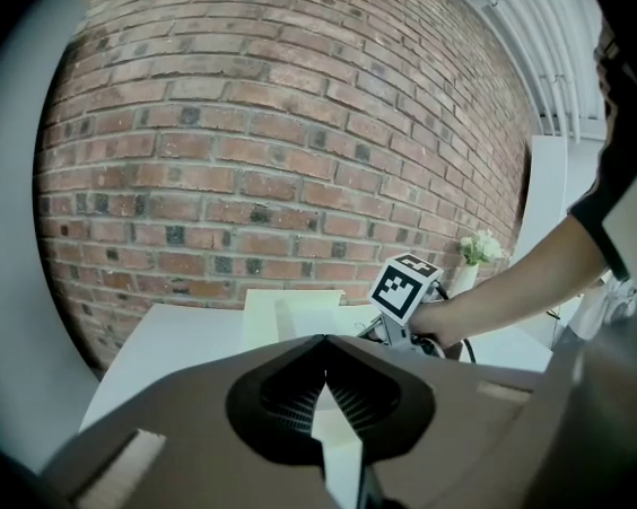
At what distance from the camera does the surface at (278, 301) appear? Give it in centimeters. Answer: roughly 37.3 cm
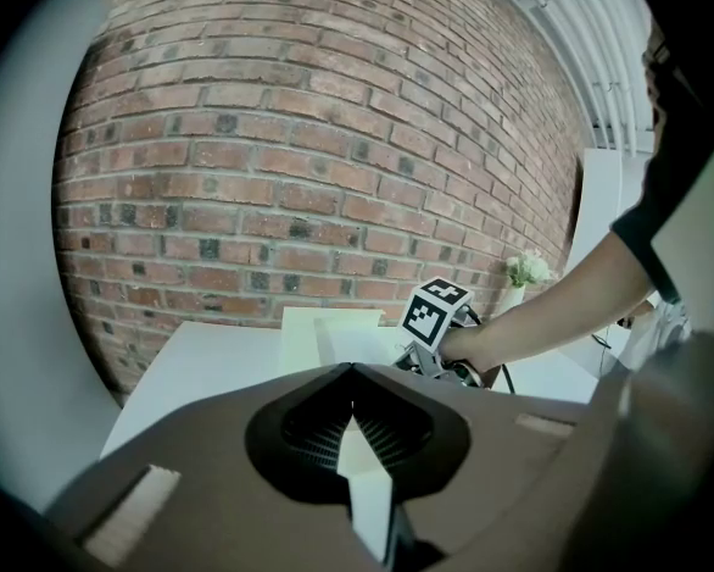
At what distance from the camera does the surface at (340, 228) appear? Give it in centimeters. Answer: roughly 36.5 cm
